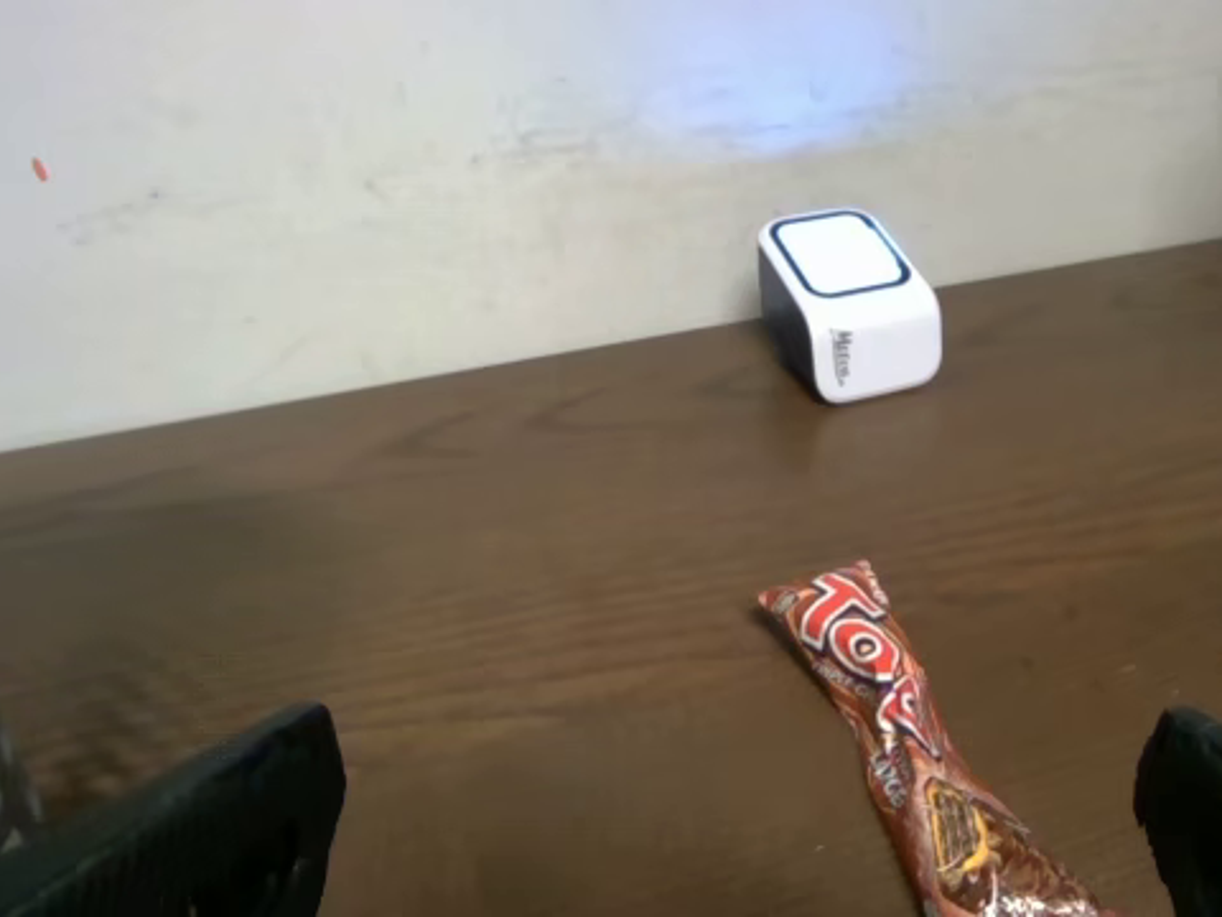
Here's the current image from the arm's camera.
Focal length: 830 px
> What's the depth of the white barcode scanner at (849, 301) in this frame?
Approx. 49.6 centimeters
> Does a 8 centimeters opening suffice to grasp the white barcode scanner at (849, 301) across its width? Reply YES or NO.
NO
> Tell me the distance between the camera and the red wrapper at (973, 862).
Approx. 23.5 centimeters
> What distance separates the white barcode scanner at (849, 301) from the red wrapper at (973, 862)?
Approx. 33.5 centimeters
